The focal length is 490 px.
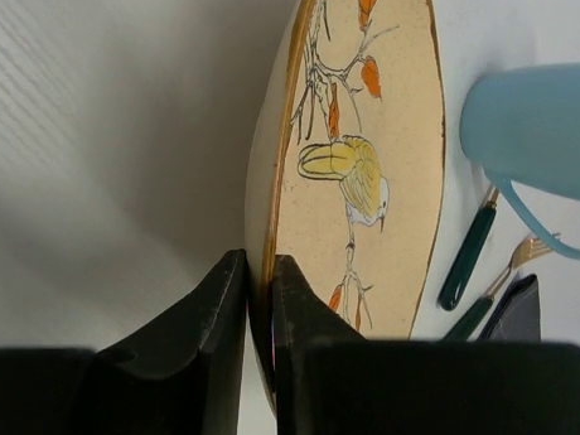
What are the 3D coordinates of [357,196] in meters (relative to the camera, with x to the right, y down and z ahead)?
(0.030, -0.010, 0.218)

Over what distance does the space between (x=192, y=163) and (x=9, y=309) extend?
7.7 cm

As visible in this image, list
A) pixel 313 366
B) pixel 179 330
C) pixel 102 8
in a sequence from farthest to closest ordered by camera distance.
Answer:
pixel 102 8 > pixel 179 330 > pixel 313 366

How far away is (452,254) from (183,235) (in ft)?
0.764

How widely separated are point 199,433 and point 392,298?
7.94 inches

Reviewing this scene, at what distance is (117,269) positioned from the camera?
0.567 ft

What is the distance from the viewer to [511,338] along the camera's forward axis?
494mm

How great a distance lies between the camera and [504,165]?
299mm

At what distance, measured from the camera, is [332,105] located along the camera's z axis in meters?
0.186

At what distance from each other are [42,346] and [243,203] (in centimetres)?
9.1

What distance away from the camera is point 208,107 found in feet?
0.599

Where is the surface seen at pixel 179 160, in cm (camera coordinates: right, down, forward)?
(-4.0, -2.1, 17.9)

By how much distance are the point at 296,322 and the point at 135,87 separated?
10.7 centimetres

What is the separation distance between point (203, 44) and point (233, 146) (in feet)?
0.134

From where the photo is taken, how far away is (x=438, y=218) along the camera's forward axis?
0.931 feet

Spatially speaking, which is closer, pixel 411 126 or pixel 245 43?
pixel 245 43

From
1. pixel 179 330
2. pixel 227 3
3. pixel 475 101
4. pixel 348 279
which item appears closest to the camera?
pixel 179 330

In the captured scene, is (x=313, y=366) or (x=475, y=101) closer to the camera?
(x=313, y=366)

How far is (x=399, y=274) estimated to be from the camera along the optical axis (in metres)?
0.263

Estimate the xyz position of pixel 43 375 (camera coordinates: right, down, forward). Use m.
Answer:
(-0.017, 0.011, 0.033)

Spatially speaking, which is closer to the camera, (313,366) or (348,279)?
(313,366)

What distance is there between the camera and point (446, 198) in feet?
1.092

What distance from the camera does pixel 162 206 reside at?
17.9cm
